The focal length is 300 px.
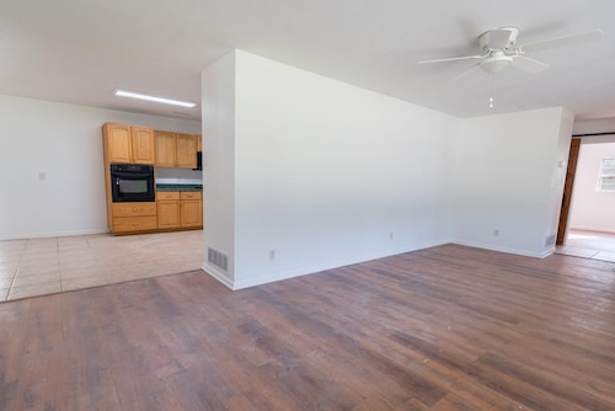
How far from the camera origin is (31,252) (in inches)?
178

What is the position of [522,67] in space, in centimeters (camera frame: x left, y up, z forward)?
(-195, 125, 291)

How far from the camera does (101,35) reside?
2901mm

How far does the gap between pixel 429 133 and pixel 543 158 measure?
1900 millimetres

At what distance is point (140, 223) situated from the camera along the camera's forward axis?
20.4ft

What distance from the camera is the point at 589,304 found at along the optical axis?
3.38 meters

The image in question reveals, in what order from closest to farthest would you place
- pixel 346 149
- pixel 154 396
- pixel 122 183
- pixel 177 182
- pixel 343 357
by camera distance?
pixel 154 396 < pixel 343 357 < pixel 346 149 < pixel 122 183 < pixel 177 182

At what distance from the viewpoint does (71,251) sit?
4.70 metres

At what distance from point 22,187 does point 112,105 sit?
2202mm

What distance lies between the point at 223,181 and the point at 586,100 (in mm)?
5461

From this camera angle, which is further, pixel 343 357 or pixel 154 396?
pixel 343 357

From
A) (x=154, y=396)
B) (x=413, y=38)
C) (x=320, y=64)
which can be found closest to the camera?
(x=154, y=396)

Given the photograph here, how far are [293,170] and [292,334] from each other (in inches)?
78.1

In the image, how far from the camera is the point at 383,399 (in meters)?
1.77

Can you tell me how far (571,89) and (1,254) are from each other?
27.6ft

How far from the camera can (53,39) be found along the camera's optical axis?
9.87 feet

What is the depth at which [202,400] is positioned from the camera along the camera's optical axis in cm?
169

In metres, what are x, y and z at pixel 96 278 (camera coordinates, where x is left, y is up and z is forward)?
(2.56, -0.89, 3.56)

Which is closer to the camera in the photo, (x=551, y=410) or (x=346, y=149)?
(x=551, y=410)

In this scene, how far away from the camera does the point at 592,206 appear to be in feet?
30.0

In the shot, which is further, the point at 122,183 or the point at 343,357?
the point at 122,183

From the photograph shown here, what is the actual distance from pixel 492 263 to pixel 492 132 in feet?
8.68

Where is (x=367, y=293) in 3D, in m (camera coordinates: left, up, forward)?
(-0.68, -1.02, 3.47)
